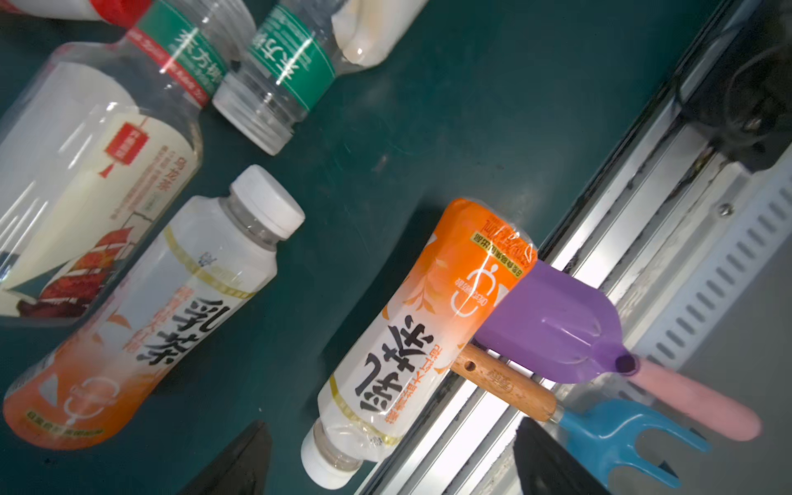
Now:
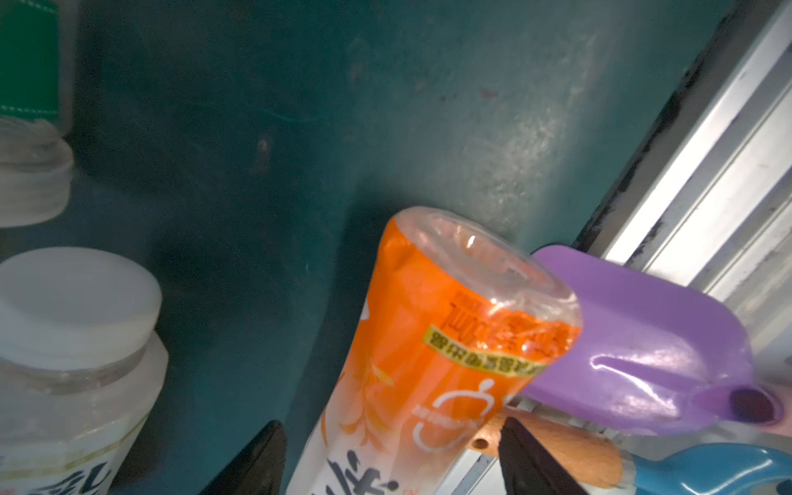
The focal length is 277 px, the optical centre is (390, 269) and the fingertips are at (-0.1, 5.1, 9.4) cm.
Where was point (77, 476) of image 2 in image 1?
[217, 305]
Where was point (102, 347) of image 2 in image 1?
[280, 217]
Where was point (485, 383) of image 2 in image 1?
[494, 266]
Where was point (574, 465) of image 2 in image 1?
[526, 393]
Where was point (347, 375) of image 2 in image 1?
[414, 273]
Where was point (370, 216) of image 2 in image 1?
[427, 210]
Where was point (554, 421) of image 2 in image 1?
[513, 369]
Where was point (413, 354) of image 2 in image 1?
[463, 247]
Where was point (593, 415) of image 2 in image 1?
[538, 362]
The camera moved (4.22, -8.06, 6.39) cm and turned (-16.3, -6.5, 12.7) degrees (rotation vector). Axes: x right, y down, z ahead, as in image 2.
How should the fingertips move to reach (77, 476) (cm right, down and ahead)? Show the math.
In image 1: (217, 305)
Lens distortion: small
Corrected for the turn = (217, 305) rotated by (16.3, 6.5, -12.7) degrees = (263, 258)
Shift in y = 258 - 476 = -218 px
Pixels from centre = 258 - 269 = -11 px
Depth = (focal length * move down - pixels from centre * move ahead) / shift = (277 * (-8.06) - (-11) * 6.39) / (-218) = (-2232.62 - (-70.29)) / (-218) = -2162.33 / (-218) = 9.9 cm
Right of the camera: about -11.3 cm
Down from the camera: about 6.9 cm
Offset = (right, down, depth) - fingertips = (-11.3, 6.9, 9.9) - (-0.1, 5.1, 9.4) = (-11.2, 1.8, 0.5) cm
Between the fingers? no
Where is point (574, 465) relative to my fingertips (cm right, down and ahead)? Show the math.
In image 1: (526, 393)
Lens distortion: small
Corrected for the turn = (526, 393) rotated by (16.3, 6.5, -12.7) degrees = (572, 277)
Shift in y = 277 - 465 = -188 px
Pixels from centre = 277 - 269 = 8 px
Depth = (focal length * move down - pixels from centre * move ahead) / shift = (277 * (-8.06) - 8 * 6.39) / (-188) = (-2232.62 - 51.12) / (-188) = -2283.74 / (-188) = 12.1 cm
Right of the camera: about 8.1 cm
Down from the camera: about 8.0 cm
Offset = (right, down, depth) - fingertips = (8.1, 8.0, 12.1) - (-0.1, 5.1, 9.4) = (8.2, 2.9, 2.7) cm
Between the fingers? no
